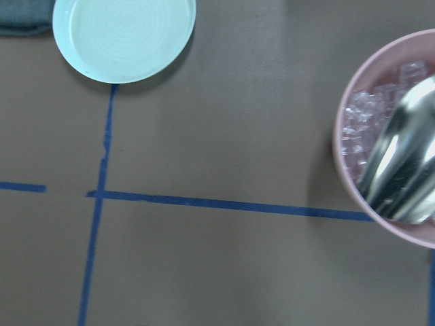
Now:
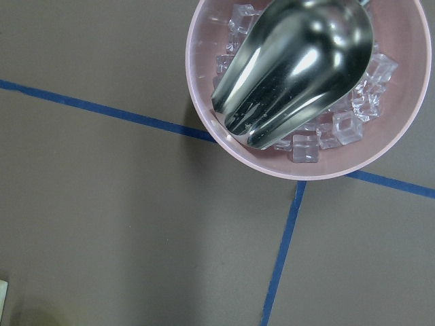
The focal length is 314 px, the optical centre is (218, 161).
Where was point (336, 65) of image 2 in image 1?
out of view
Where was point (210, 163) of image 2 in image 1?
[339, 240]
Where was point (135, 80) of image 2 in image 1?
[253, 173]
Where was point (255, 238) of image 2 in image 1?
[399, 309]
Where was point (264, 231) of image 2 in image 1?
[408, 301]
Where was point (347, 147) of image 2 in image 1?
out of view
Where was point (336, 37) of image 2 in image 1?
out of view
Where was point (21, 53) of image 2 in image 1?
[142, 164]
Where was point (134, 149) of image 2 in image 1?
[263, 238]
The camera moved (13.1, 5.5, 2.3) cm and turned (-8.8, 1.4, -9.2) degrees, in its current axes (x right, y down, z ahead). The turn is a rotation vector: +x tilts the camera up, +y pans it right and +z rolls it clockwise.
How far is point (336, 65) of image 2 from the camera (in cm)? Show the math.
Same point in image 1: out of view, so can't triangulate
Depth by eye ~ 26.8 cm
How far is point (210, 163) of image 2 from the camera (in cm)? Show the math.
Same point in image 1: (339, 240)
Lens distortion: small
With the camera's turn undone = (339, 240) rotated by (8.8, -1.4, 9.2) degrees = (317, 207)
Shift in x = 317 - 210 = 107 px
Pixels from centre = 317 - 218 = 99 px
Depth = (focal length * move right - pixels from centre * move ahead) / shift = (314 * 13.1 - 99 * 2.3) / 107 = (4113.4 - 227.7) / 107 = 3885.7 / 107 = 36.3 cm
